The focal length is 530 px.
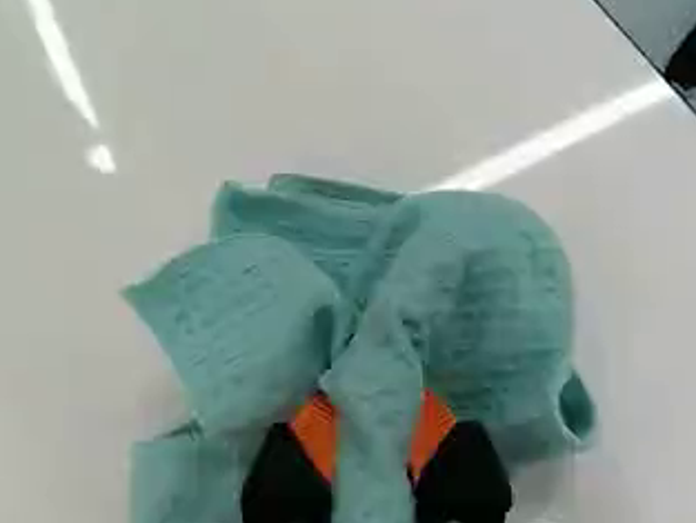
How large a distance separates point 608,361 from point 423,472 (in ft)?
0.41

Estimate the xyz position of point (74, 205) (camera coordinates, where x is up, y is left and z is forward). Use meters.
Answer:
(0.024, 0.124, 0.250)

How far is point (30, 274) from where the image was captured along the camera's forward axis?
0.24 metres

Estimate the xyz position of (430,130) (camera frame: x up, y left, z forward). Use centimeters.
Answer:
(6.1, -3.9, 25.7)

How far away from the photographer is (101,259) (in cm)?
23.9

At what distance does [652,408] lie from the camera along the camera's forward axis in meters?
0.20

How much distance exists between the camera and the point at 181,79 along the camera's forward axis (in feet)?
0.91

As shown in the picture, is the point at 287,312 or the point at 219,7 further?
the point at 219,7

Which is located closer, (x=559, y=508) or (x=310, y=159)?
(x=559, y=508)

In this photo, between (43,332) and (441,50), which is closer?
(43,332)

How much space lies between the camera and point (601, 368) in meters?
0.21

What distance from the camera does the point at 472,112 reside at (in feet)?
0.85

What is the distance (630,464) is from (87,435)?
0.694 feet

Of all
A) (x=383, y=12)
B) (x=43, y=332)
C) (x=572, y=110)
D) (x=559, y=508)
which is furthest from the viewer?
(x=383, y=12)

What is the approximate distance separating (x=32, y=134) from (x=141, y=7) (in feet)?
0.29

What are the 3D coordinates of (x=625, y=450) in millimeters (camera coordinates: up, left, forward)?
(-73, -107, 194)

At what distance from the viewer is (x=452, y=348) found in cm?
14.9

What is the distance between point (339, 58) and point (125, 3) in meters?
0.12

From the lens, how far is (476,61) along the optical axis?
0.891 ft

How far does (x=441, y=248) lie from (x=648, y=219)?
13.7cm

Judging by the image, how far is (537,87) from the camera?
263 mm

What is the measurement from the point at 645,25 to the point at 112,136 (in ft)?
4.74

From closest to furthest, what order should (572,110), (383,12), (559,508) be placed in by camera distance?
(559,508)
(572,110)
(383,12)
